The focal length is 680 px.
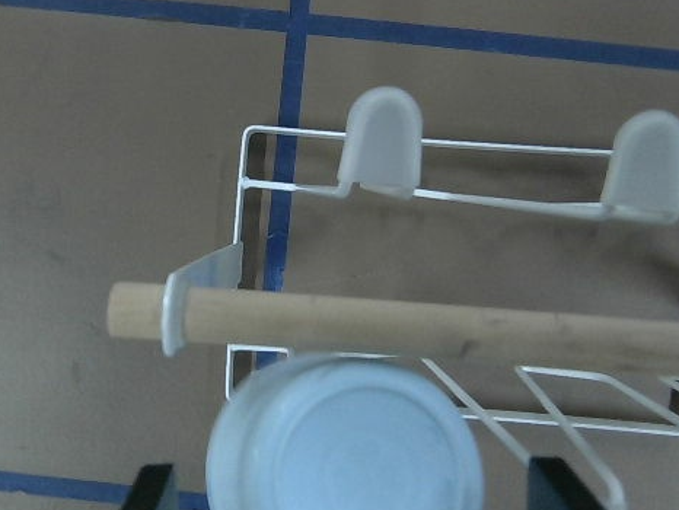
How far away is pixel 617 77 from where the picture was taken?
33.1 cm

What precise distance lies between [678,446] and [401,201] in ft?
0.59

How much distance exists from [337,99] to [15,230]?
0.17m

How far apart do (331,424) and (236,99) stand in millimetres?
198

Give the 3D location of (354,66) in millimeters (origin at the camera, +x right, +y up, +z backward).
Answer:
(7, 91, -326)

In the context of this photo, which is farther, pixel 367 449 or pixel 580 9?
pixel 580 9

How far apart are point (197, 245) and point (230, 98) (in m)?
0.07

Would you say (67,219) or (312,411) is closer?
(312,411)

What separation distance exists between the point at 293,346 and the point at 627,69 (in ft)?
0.83

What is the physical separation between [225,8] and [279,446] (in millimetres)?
230

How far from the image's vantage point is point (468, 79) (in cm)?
32.8

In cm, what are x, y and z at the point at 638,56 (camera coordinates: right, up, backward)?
(14.3, 9.5, -33.0)

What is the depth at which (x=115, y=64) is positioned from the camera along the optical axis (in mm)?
322

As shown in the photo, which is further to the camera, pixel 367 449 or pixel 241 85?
pixel 241 85

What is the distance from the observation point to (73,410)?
330 mm

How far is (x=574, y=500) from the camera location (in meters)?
0.13

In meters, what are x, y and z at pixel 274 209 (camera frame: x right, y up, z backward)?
(-0.031, 0.022, -0.327)

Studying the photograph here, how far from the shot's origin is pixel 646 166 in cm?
17.4

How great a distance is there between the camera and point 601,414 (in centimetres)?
33.9

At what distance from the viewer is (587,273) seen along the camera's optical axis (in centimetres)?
33.6

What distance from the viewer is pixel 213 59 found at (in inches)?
12.74
